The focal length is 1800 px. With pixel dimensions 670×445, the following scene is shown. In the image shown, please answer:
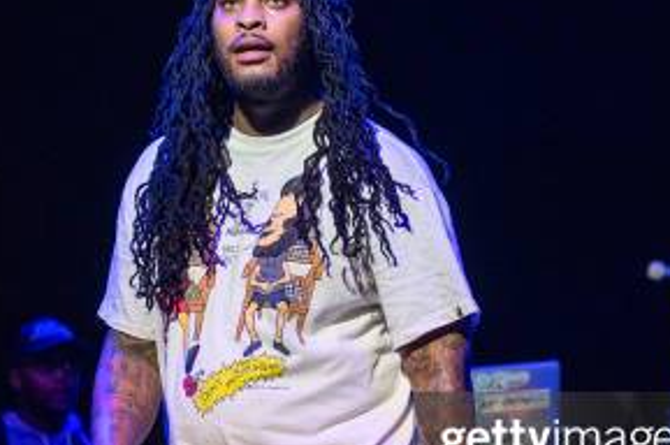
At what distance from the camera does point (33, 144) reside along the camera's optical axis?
9.11 m

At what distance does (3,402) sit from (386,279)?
20.0 feet

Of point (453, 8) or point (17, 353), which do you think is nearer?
point (17, 353)

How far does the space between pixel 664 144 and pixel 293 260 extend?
5337 millimetres

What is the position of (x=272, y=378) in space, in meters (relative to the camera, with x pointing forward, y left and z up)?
(3.41, 0.12, -0.30)

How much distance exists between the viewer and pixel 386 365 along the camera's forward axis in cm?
349

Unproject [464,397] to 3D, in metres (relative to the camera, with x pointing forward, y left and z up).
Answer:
(3.47, -0.25, -0.34)

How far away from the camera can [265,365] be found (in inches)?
134

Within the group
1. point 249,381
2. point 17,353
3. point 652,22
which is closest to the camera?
point 249,381

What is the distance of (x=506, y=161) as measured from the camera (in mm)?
8634

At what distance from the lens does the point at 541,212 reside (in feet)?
28.3

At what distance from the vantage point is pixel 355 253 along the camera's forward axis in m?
3.44

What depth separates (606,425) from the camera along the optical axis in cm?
730

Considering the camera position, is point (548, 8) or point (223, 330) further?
point (548, 8)

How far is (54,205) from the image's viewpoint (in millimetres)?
9071

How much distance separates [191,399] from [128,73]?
565 cm

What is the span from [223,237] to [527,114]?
518cm

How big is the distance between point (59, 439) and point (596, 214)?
115 inches

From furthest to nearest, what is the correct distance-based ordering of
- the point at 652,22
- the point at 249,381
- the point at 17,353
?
the point at 652,22
the point at 17,353
the point at 249,381

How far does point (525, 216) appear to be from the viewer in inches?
339

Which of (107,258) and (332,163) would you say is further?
(107,258)

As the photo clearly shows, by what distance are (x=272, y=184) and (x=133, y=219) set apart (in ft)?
1.25

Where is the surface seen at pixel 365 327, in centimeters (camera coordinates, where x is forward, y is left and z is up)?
(350, -6, -21)
